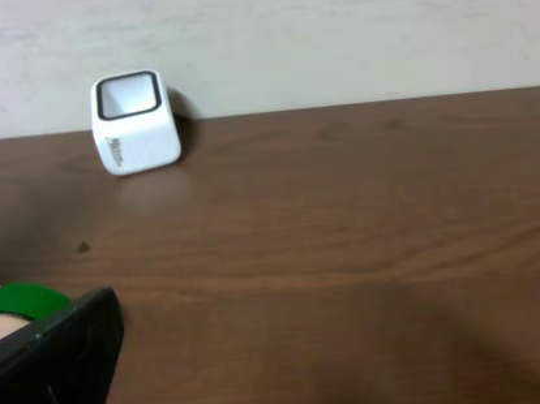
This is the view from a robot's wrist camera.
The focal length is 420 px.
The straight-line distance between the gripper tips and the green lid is 23.9 centimetres.
